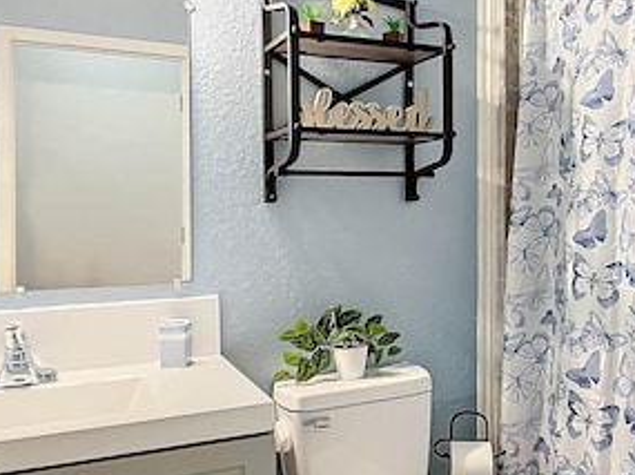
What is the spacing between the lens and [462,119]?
2118 millimetres

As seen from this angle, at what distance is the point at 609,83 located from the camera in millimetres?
1744

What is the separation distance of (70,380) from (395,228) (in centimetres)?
93

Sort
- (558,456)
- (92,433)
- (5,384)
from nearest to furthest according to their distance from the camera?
(92,433) < (5,384) < (558,456)

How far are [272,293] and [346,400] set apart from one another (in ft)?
1.16

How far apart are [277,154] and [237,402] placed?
2.33ft

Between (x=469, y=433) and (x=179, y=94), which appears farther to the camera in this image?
(x=469, y=433)

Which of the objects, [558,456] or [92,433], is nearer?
[92,433]

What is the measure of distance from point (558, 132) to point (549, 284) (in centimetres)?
45

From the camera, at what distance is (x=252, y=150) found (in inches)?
75.1

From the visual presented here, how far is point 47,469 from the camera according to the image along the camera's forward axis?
132cm

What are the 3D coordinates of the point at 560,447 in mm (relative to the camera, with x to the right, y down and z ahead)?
(683, 583, 1975)

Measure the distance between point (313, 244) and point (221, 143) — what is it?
370mm

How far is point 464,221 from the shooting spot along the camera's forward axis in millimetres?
2151

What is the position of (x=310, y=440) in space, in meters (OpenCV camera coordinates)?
(-0.01, 0.49, 1.79)

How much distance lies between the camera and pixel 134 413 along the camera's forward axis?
1.40m

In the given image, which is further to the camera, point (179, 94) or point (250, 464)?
point (179, 94)

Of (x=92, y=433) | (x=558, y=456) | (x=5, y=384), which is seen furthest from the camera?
(x=558, y=456)

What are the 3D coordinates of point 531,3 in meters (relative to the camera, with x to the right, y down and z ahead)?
(0.65, -0.71, 2.06)

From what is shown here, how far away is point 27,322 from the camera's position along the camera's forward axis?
1.74 m

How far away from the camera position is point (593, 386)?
185 centimetres

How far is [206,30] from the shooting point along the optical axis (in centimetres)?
185

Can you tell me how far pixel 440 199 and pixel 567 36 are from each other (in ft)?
1.95
